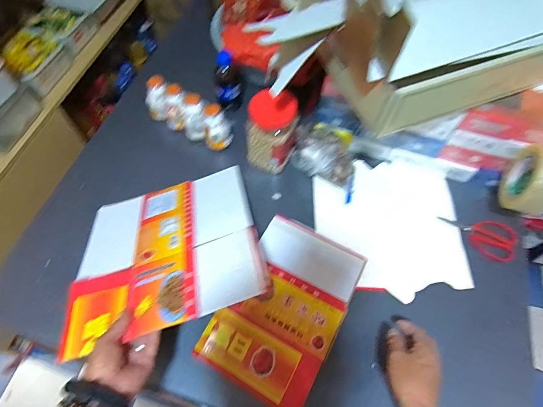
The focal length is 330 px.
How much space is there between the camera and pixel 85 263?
1.855ft

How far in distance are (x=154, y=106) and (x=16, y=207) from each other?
646 mm

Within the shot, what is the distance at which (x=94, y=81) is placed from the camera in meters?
1.32

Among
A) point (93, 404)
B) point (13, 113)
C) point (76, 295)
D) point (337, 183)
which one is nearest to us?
point (93, 404)

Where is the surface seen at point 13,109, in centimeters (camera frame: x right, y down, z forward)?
(-79.7, -29.1, 96.5)

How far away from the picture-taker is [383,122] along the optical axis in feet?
1.70

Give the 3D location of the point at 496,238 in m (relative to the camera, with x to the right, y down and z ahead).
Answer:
(0.452, 0.072, 0.683)

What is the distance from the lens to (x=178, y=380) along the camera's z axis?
0.55m

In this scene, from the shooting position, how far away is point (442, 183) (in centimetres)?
76.0

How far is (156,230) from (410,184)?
566mm

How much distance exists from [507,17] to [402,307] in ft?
1.68

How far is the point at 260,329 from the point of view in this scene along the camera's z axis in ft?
1.89

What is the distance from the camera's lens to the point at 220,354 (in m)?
0.56

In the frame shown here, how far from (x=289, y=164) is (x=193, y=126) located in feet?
0.80

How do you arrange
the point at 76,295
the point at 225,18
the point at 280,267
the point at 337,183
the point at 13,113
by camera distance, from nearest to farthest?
the point at 76,295 < the point at 280,267 < the point at 337,183 < the point at 225,18 < the point at 13,113

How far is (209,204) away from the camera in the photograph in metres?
0.69

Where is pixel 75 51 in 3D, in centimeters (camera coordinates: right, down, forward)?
(-74.4, -57.9, 120.0)

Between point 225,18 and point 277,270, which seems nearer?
point 277,270

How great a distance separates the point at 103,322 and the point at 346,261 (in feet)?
1.44

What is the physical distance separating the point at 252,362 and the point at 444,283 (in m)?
0.39

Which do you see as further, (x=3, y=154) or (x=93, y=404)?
(x=3, y=154)

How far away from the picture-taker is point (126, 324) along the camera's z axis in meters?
0.45

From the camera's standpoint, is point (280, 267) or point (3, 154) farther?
point (3, 154)
